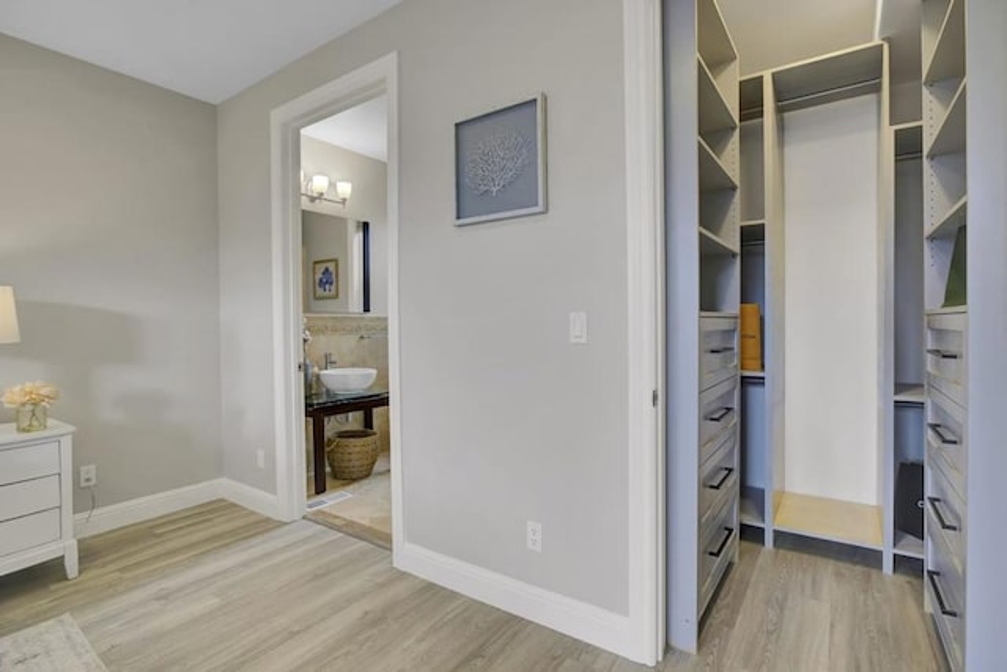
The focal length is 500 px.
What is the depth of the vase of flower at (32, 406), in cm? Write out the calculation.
Opposite edges: (0, 398), (57, 398)
Real size ≈ 24.6 cm
Apparent size = 57 − 0 = 57 px
Depth = focal length × real size ÷ apparent size = 500 × 24.6 ÷ 57 = 215.8 cm
